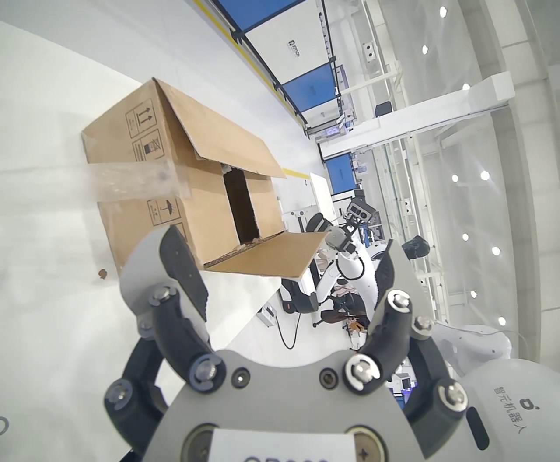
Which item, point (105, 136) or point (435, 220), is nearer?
point (105, 136)

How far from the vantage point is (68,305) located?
24.3 cm

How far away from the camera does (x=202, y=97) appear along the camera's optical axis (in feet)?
5.45

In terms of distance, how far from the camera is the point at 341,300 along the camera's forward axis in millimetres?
2840

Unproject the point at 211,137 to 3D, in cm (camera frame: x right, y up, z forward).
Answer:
(-10.2, 12.9, 28.4)

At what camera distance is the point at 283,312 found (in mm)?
2266

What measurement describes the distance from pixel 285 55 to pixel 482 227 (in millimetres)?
6967

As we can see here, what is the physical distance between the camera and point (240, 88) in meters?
2.40

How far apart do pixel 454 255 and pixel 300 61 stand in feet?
22.65

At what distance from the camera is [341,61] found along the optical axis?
221.05 inches

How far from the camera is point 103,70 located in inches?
13.14

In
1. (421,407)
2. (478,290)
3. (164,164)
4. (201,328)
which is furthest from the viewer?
(478,290)

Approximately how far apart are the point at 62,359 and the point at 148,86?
1.125 feet

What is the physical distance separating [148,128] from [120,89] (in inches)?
8.56

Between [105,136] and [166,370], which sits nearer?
[105,136]

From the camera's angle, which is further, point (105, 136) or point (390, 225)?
point (390, 225)

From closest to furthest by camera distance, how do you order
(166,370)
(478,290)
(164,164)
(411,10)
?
(164,164)
(166,370)
(411,10)
(478,290)

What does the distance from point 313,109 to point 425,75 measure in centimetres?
355.2

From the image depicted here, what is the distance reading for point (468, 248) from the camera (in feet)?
20.16

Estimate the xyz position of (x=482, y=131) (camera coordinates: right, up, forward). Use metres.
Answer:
(5.646, 2.852, 5.577)

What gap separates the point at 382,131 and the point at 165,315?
7.34 metres

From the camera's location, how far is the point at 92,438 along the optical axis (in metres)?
0.23

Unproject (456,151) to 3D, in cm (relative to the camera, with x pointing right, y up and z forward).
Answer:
(518.2, 243.4, 608.8)
